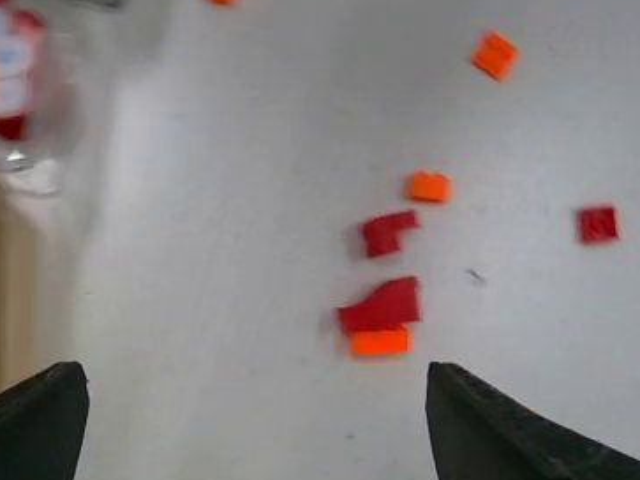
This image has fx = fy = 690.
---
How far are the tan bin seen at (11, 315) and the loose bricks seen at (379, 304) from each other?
0.148 m
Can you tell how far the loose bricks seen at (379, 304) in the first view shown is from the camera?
0.284 m
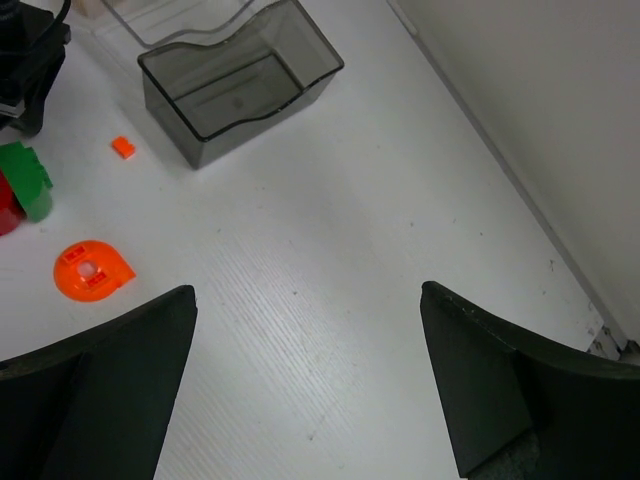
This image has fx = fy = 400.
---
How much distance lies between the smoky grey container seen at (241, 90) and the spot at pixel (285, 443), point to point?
0.325 m
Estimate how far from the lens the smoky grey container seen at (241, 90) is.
0.386 m
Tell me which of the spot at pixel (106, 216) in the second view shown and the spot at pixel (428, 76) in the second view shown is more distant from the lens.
The spot at pixel (428, 76) in the second view shown
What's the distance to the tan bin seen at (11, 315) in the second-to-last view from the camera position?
0.265 m
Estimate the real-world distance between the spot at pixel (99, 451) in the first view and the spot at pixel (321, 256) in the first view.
0.121 m
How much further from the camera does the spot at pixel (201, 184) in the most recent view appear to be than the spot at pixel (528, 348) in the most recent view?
0.266 m
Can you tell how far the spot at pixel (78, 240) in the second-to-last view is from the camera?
0.274 m
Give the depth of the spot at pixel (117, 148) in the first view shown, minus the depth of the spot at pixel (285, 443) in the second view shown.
-0.043 m
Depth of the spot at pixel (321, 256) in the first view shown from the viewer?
0.293 m
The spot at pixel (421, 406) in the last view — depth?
0.381 m
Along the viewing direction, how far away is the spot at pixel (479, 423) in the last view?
0.095 m
